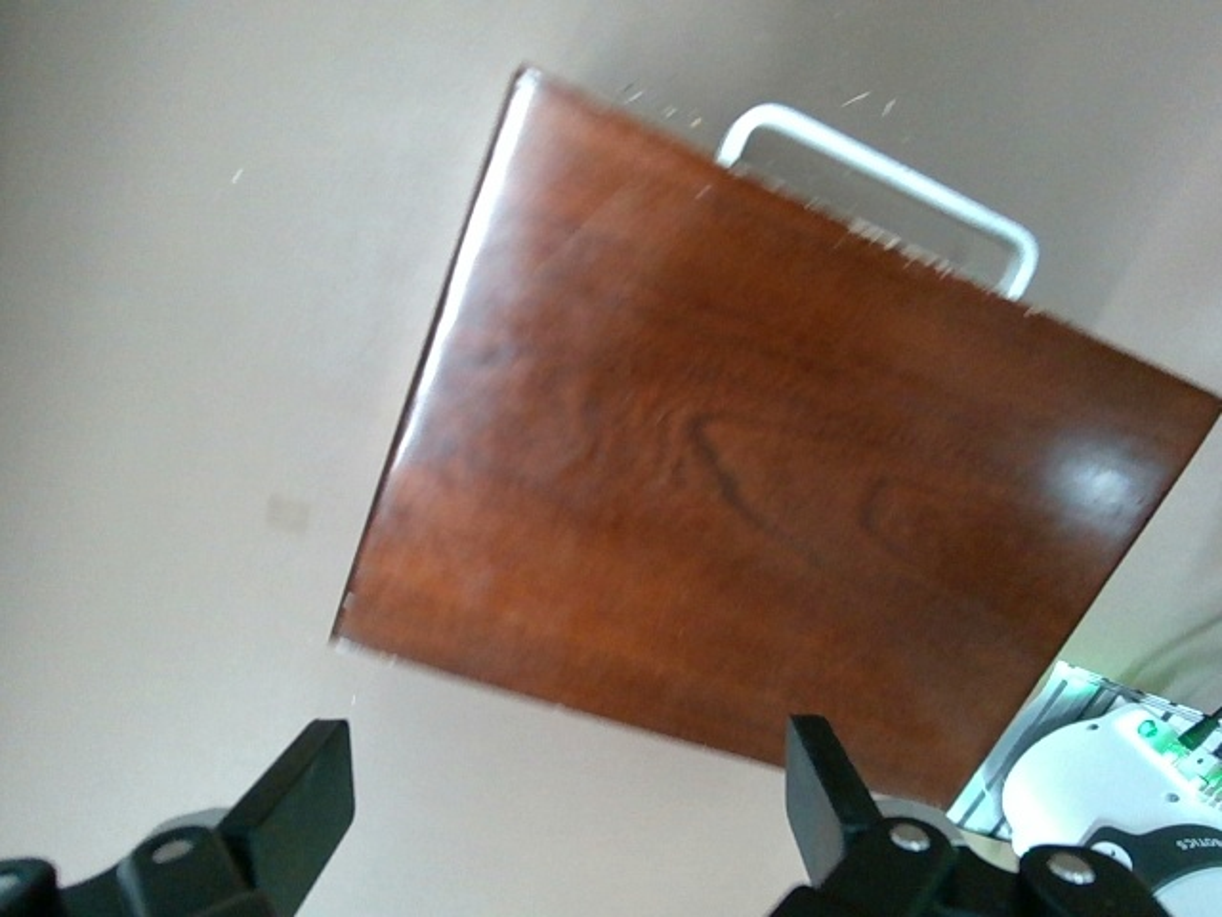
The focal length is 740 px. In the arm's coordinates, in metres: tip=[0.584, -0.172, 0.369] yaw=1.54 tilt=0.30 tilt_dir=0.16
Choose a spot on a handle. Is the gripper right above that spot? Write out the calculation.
Handle: pixel (770, 115)
Going straight down, the gripper lands at: (568, 467)
Gap right in the picture ≈ 0.136 m
Gap up in the picture ≈ 0.150 m
Picture right, in the arm's axes = (cos(yaw), sin(yaw)) = (cos(1.54), sin(1.54)) = (0.031, 1.000)
Picture up, in the arm's axes = (-sin(yaw), cos(yaw)) = (-1.000, 0.031)
Move = gap right × picture right + gap up × picture up = 0.136 × (0.031, 1.000) + 0.150 × (-1.000, 0.031) = (-0.146, 0.141) m
Target = tip + move = (0.584, -0.172) + (-0.146, 0.141) = (0.438, -0.031) m
Distance to move = √((-0.146)² + 0.141²) = 0.203 m
Lined up (within 0.02 m)? 0.203 ≥ 0.02, so no
